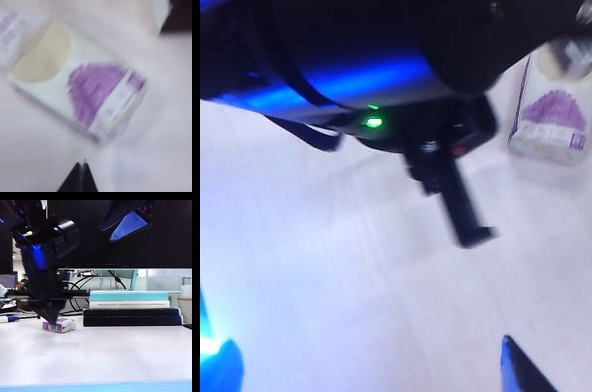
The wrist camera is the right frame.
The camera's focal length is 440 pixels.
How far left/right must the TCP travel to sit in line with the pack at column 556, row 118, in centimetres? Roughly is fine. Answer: Right 10 cm
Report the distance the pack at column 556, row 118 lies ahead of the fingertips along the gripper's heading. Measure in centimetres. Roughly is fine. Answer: Roughly 22 cm
